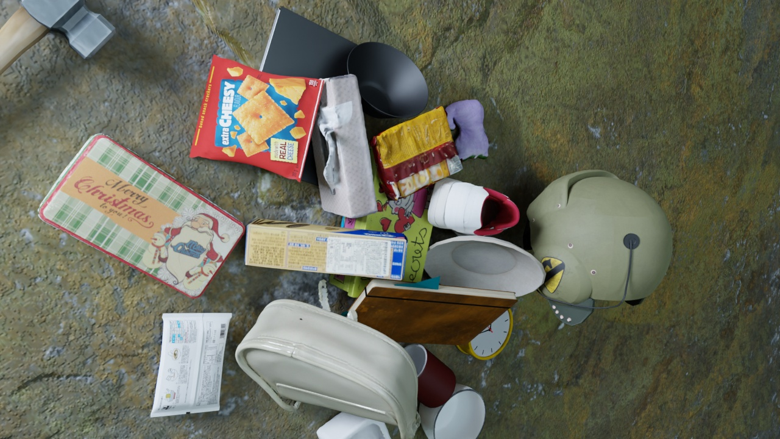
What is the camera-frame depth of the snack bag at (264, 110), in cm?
69.5
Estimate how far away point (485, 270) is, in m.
0.851
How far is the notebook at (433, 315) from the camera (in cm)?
82.3
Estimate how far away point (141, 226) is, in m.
0.636
